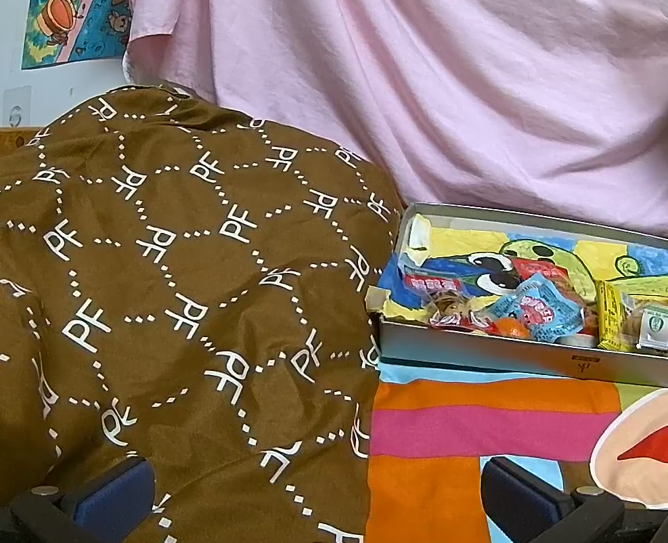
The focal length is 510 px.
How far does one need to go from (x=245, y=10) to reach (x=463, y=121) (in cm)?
31.8

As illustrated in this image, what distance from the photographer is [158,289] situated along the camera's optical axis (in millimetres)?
348

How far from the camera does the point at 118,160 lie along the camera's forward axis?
1.350 ft

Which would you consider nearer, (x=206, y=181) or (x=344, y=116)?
(x=206, y=181)

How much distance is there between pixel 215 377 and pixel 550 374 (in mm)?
263

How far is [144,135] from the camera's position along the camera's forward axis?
43.5 centimetres

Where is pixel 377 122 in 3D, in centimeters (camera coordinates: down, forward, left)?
(-18.6, 60.9, -5.5)

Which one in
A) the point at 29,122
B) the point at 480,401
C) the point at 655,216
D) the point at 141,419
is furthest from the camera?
the point at 29,122

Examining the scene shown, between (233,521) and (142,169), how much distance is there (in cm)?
32.0

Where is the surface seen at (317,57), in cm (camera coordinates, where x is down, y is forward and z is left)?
(-27.2, 60.0, 1.9)

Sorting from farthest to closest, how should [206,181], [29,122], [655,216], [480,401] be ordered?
1. [29,122]
2. [655,216]
3. [206,181]
4. [480,401]

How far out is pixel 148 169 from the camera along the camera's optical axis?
421 mm

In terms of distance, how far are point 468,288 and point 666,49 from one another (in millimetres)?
542

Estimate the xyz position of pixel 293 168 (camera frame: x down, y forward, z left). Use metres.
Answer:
(-0.098, 0.472, 0.038)

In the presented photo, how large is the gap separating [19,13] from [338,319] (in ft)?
2.669

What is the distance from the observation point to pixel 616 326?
38.4 cm

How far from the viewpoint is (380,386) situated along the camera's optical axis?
0.374 metres

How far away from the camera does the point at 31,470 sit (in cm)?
16.4

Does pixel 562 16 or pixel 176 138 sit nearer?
pixel 176 138

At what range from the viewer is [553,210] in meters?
0.607

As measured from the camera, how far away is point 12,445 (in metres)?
0.155

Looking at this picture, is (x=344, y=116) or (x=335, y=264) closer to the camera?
(x=335, y=264)

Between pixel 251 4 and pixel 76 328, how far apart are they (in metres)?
0.500
